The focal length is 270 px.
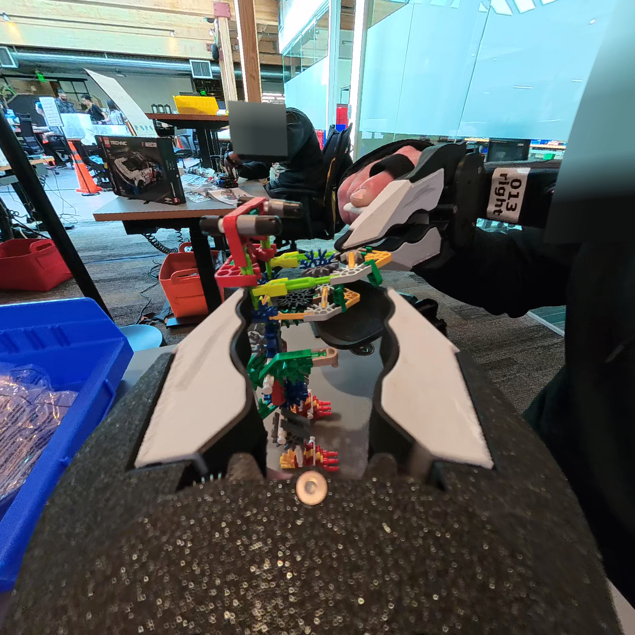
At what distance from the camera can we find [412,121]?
2602 millimetres

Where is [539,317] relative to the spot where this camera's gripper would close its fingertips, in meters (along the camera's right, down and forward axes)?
(1.433, 0.012, 1.565)

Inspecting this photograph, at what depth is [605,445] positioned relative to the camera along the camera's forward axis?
25.7 centimetres

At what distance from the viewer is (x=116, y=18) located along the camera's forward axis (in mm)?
4404

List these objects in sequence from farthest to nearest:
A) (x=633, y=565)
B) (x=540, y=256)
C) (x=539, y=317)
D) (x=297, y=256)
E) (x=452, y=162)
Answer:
1. (x=539, y=317)
2. (x=540, y=256)
3. (x=633, y=565)
4. (x=452, y=162)
5. (x=297, y=256)

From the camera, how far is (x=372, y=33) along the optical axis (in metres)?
2.881

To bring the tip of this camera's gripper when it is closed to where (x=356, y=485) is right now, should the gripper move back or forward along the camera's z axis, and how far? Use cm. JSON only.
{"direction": "back", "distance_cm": 10.0}

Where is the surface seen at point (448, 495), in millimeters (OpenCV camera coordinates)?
(26, 35, 53)

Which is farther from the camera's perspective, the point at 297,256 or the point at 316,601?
the point at 297,256

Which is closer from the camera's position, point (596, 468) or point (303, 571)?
point (303, 571)

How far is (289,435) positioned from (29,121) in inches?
252.21

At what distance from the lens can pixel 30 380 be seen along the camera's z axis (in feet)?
0.868

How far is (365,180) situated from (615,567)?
1.332ft

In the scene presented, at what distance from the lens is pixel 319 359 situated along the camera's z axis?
0.160 m

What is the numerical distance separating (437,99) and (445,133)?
0.328 metres

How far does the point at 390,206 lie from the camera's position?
16.7cm

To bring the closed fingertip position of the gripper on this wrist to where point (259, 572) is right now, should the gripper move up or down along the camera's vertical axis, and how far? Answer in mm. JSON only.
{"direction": "down", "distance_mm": 55}

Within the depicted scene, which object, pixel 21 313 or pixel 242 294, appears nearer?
pixel 242 294

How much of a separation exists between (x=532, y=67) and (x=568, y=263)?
2.201 m

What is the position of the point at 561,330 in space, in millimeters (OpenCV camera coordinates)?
(1467, 81, 1605)

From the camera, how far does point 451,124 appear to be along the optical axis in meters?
2.187

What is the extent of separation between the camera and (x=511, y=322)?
166.2 cm

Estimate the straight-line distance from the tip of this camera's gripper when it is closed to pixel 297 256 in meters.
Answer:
0.023

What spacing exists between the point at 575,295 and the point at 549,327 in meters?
1.757

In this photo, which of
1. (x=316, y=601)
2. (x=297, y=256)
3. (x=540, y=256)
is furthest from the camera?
(x=540, y=256)

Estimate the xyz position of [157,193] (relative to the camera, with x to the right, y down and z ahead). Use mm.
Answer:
(-740, -573, 1236)

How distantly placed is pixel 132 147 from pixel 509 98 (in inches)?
90.10
